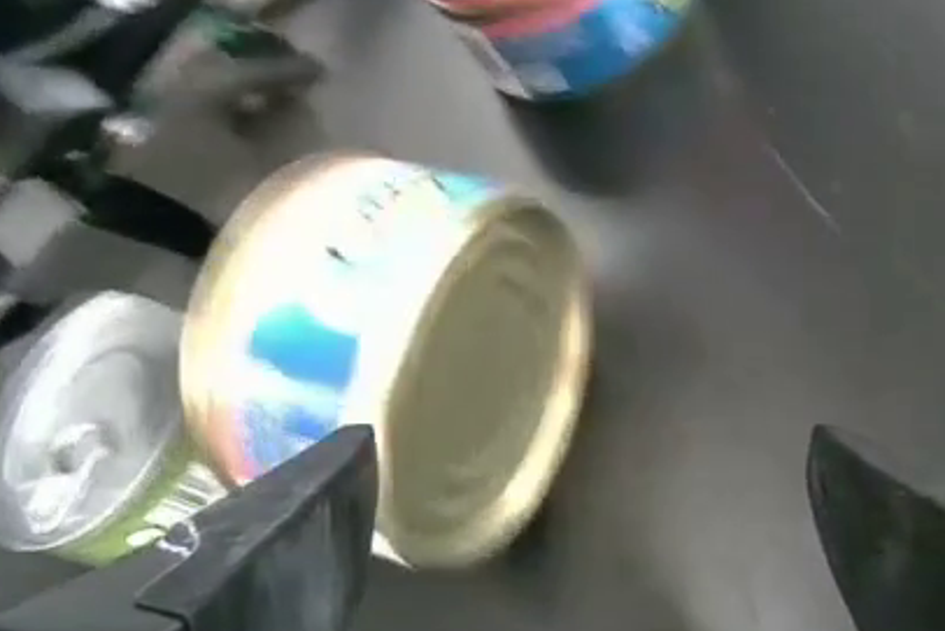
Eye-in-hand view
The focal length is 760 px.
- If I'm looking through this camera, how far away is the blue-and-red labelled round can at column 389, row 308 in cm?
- 13.5 cm
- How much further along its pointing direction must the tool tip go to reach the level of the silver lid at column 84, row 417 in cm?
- 10.8 cm
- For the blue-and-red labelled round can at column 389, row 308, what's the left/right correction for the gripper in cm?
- Left: 3.7 cm
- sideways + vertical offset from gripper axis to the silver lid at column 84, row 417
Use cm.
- Left: 14.8 cm; down: 4.8 cm
